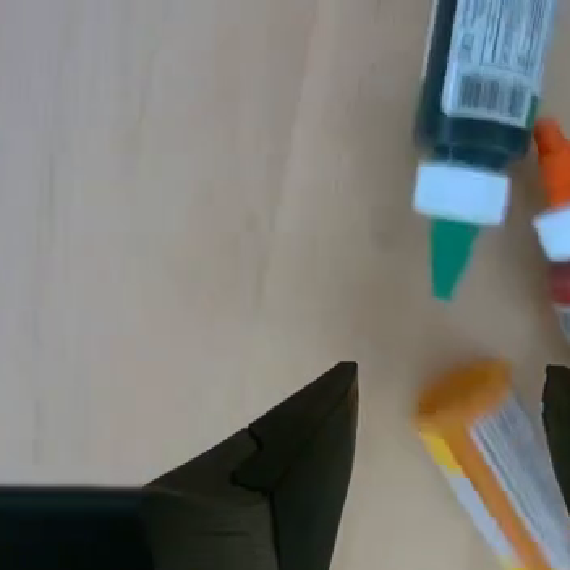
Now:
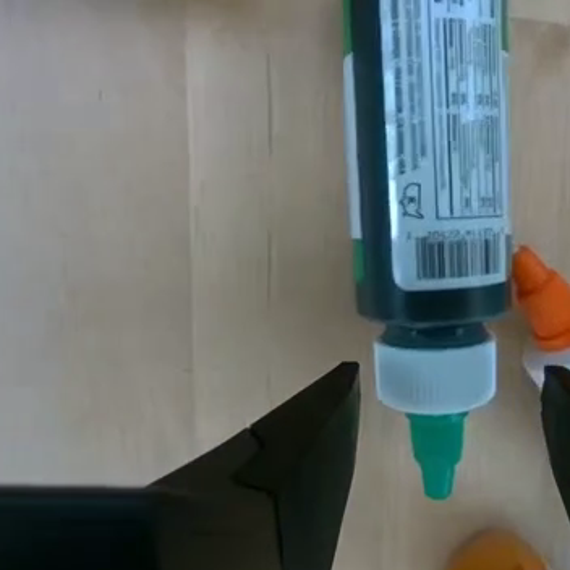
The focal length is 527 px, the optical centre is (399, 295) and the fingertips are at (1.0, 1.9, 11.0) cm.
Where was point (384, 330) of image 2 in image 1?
[430, 154]
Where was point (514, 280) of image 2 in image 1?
[535, 138]
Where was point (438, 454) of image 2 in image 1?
[450, 254]
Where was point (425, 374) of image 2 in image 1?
[452, 187]
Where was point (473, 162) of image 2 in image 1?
[517, 26]
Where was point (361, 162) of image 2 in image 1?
[438, 10]
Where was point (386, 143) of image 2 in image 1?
[457, 0]
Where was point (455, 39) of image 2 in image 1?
out of view
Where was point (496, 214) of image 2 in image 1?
[526, 73]
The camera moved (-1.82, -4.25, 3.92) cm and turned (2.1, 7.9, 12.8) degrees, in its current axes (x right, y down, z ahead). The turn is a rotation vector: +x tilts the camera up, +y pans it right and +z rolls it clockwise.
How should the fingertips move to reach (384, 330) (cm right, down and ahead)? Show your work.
In image 1: (430, 154)
Lens distortion: small
Corrected for the turn = (430, 154) rotated by (-2.1, -7.9, -12.8) degrees = (328, 178)
Disparity in y = 178 - 330 = -152 px
Pixels from centre = 178 - 295 = -117 px
Depth = (focal length * move down - pixels from centre * move ahead) / disparity = (527 * (-4.25) - (-117) * 3.92) / (-152) = (-2239.75 - (-458.64)) / (-152) = -1781.11 / (-152) = 11.7 cm
Right of the camera = (x - centre x) * depth / focal length = (384 - 399) * 11.7 / 527 = -0.3 cm
Down from the camera = (y - centre y) * depth / focal length = (330 - 295) * 11.7 / 527 = 0.8 cm
Offset = (right, down, depth) - fingertips = (-0.3, 0.8, 11.7) - (1.0, 1.9, 11.0) = (-1.3, -1.1, 0.7) cm
Would closing now pinch that exact spot? maybe
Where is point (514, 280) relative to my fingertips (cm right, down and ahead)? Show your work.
In image 1: (535, 138)
Lens distortion: small
Corrected for the turn = (535, 138) rotated by (-2.1, -7.9, -12.8) degrees = (425, 144)
Disparity in y = 144 - 280 = -136 px
Pixels from centre = 144 - 295 = -151 px
Depth = (focal length * move down - pixels from centre * move ahead) / disparity = (527 * (-4.25) - (-151) * 3.92) / (-136) = (-2239.75 - (-591.92)) / (-136) = -1647.83 / (-136) = 12.1 cm
Right of the camera = (x - centre x) * depth / focal length = (514 - 399) * 12.1 / 527 = 2.6 cm
Down from the camera = (y - centre y) * depth / focal length = (280 - 295) * 12.1 / 527 = -0.3 cm
Offset = (right, down, depth) - fingertips = (2.6, -0.3, 12.1) - (1.0, 1.9, 11.0) = (1.6, -2.2, 1.1) cm
Would closing now pinch that exact spot? no
